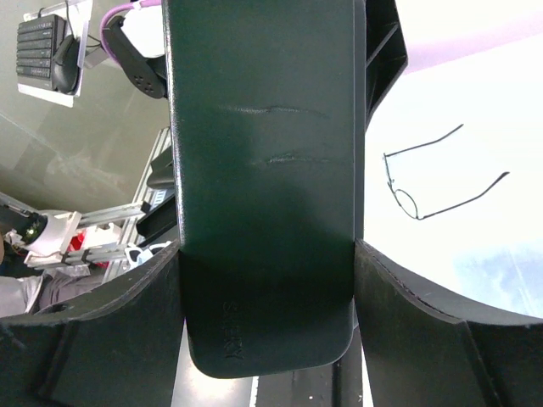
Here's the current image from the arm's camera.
(1) Which has the lower depth value, the point at column 162, row 385 or the point at column 3, row 148?
Solution: point at column 162, row 385
(2) Would you say the point at column 106, row 142 or the point at column 271, row 95 is farther from the camera?
Solution: point at column 106, row 142
(3) What's the depth of the point at column 345, row 200 in this frame? (Unit: cm)
Solution: 12.8
(4) So how far is the point at column 162, row 385 from the point at column 3, row 148? (Unit: cm)
Solution: 196.2
(5) Which is closer to the camera if you compare the point at column 2, row 306 and the point at column 243, row 385?
Solution: point at column 243, row 385
